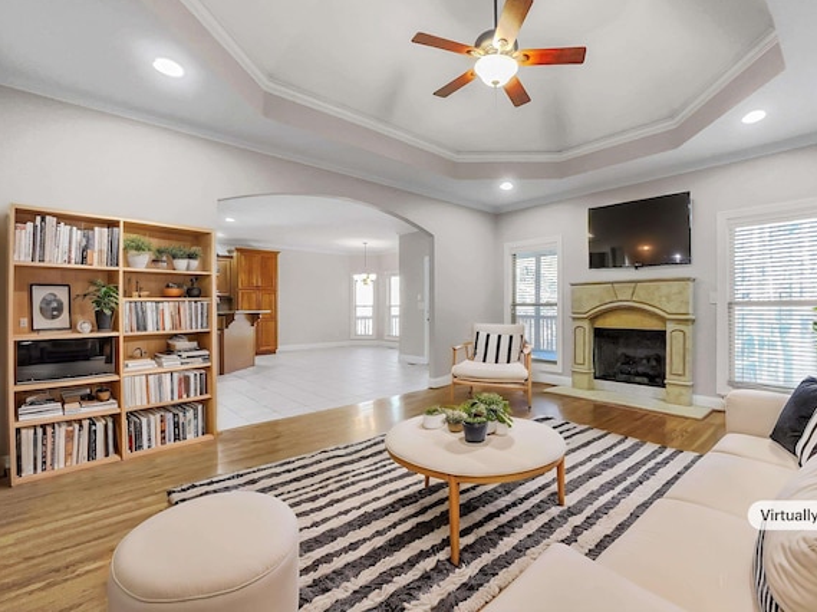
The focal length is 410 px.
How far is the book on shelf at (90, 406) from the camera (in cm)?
300.4
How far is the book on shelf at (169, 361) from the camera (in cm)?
342.0
